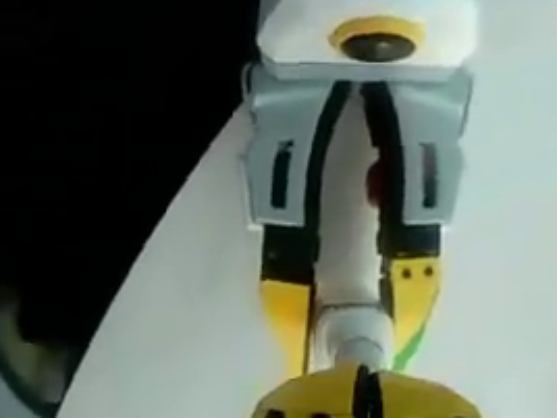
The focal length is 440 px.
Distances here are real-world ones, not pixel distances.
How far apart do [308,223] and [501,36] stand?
178mm

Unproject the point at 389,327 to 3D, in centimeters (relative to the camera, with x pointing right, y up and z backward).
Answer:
(3.8, -4.3, -14.9)

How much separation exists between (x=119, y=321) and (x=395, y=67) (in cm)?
20.3

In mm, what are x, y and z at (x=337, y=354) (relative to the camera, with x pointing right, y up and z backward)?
(18, -49, -142)

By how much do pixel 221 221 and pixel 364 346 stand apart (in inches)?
4.79

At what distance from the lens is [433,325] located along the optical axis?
23.4 centimetres

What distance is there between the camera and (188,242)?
24.0 centimetres

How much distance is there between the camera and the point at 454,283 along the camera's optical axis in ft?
0.767

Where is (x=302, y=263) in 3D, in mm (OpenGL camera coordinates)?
(9, -20, -166)

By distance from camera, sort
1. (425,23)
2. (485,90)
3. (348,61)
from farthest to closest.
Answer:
(485,90) → (348,61) → (425,23)

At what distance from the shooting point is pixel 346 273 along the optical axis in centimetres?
23.4

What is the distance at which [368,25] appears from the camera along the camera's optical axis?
11.0 centimetres

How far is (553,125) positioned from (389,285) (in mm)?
162

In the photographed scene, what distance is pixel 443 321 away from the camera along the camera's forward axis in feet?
0.768

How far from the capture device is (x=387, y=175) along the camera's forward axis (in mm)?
172

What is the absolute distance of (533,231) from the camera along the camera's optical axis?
9.11 inches

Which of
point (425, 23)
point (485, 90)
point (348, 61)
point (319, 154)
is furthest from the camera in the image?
point (485, 90)

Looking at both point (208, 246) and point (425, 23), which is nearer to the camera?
point (425, 23)

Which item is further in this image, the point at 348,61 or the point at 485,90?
the point at 485,90

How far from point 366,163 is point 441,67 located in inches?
3.71

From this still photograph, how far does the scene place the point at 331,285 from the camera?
0.235 metres

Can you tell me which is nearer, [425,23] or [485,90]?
[425,23]
